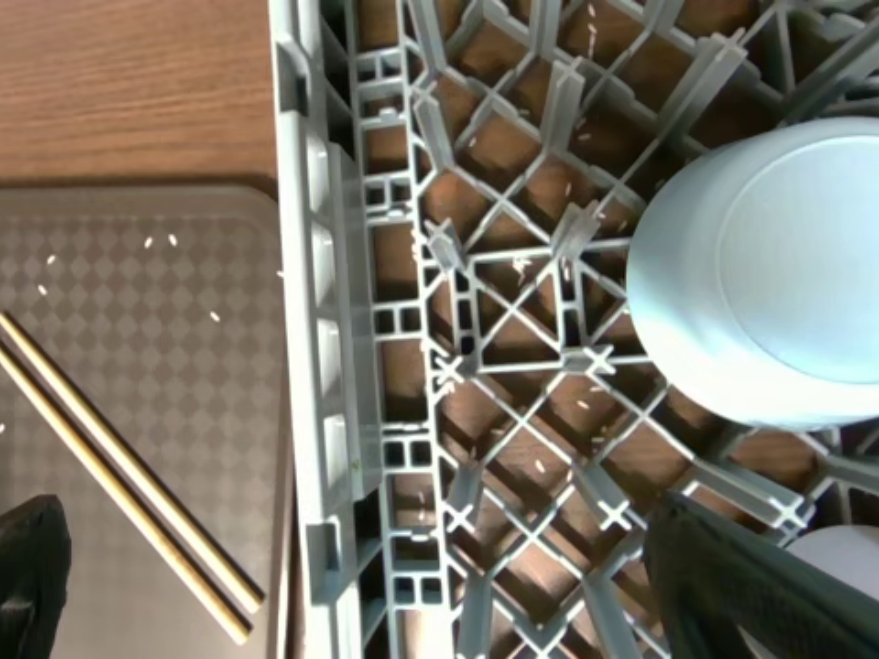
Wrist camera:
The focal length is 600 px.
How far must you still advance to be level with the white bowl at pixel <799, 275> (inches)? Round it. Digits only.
4
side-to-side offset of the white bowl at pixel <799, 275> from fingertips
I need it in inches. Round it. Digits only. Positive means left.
-6
